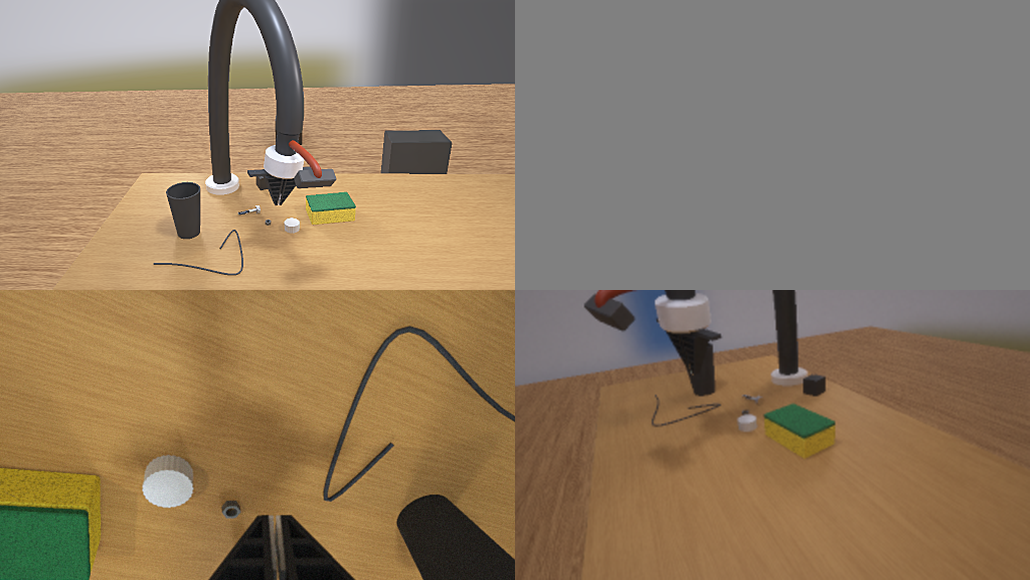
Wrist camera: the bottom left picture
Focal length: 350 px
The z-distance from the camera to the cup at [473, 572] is 23.5cm.
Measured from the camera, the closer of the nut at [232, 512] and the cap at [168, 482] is the cap.
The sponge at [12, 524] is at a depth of 20.1cm.
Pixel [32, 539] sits 21.0cm from the camera.
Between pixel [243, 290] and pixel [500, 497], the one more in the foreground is pixel [243, 290].
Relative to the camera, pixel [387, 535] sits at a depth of 32.6cm.
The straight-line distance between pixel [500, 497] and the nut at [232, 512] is 24.7cm.
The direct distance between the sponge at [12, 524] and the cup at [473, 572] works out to 29.4cm.
